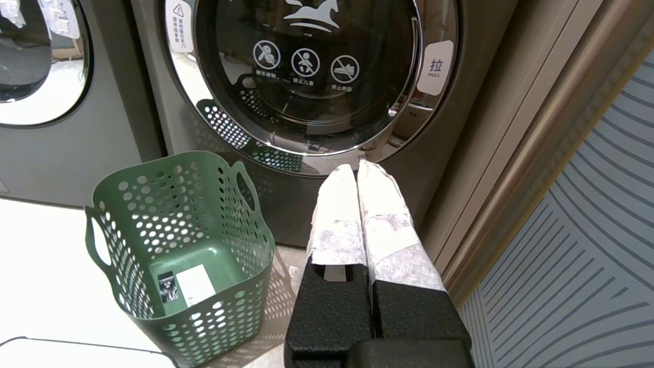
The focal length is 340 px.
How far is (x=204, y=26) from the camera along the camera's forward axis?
618 mm

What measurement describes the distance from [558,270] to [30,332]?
102.4 cm

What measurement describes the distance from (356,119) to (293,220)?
36.0cm

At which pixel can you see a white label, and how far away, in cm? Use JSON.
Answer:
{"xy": [196, 284], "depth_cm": 88.9}

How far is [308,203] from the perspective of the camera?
2.906ft

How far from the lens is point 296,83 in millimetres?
677

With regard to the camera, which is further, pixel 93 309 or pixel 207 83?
pixel 93 309

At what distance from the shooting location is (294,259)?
0.988 meters

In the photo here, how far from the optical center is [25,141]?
2.820 ft

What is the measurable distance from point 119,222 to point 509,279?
0.756 meters

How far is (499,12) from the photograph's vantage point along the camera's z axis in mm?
565

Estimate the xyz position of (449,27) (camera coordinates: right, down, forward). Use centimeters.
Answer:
(20.3, -26.2, 57.5)

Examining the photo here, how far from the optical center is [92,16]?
659 mm

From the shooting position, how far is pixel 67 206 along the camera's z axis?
1031 mm

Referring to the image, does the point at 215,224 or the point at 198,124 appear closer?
the point at 198,124

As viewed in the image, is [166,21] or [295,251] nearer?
[166,21]

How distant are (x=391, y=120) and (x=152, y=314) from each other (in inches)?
25.94

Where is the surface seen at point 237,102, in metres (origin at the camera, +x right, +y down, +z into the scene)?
(-0.188, -0.169, 0.716)
